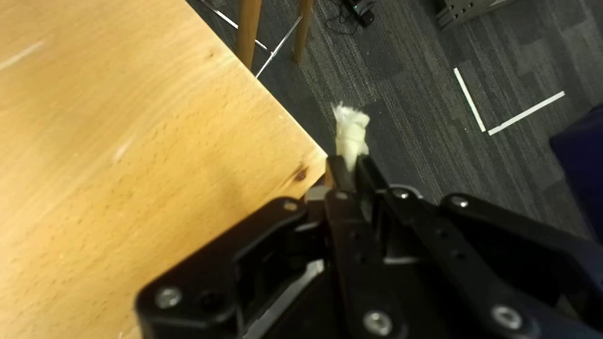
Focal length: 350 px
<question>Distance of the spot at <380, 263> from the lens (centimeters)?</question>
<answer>I'd estimate 8.4 cm.</answer>
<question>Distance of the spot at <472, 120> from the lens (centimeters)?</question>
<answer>I'd estimate 136.6 cm.</answer>
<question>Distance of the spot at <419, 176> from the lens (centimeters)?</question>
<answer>I'd estimate 127.6 cm.</answer>
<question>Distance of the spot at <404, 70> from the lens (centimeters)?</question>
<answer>I'd estimate 130.8 cm.</answer>
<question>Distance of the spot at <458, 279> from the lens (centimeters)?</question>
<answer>I'd estimate 7.7 cm.</answer>
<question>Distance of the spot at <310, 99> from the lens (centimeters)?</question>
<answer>I'd estimate 119.8 cm.</answer>
